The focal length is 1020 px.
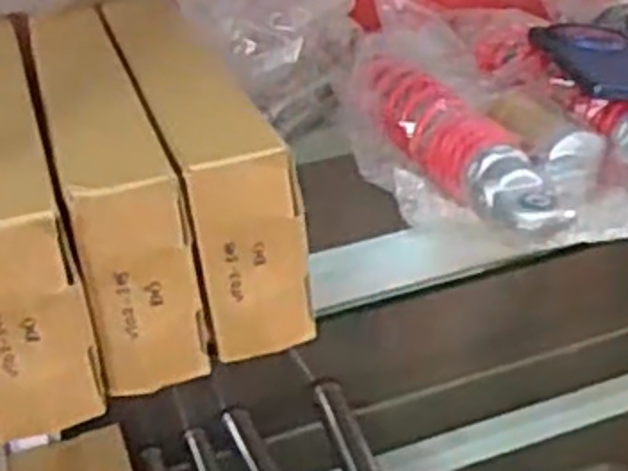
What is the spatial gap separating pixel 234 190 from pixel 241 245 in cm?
3.0

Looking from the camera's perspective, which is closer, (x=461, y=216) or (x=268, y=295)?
(x=268, y=295)

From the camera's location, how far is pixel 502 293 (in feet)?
3.591

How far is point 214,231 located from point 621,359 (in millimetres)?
748

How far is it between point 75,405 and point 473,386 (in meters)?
0.674

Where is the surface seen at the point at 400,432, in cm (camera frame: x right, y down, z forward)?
(9.0, 20.1, 105.9)

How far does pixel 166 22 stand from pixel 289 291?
0.880 feet

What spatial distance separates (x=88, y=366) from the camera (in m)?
0.498

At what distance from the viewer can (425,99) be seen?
2.274 ft

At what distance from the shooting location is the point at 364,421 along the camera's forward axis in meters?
1.058

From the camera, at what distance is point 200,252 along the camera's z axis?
0.507 meters

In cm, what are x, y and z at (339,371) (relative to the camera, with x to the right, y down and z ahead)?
(2.9, 14.2, 108.8)

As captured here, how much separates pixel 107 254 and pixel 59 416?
0.081 m

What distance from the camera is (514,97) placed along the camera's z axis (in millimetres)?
702

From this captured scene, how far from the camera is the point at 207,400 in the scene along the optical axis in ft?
3.469

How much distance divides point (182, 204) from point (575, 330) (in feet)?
2.398

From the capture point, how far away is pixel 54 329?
0.481 m

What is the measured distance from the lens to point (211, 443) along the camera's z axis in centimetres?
101.1

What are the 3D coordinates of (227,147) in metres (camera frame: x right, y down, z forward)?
(-0.042, -0.044, 0.510)
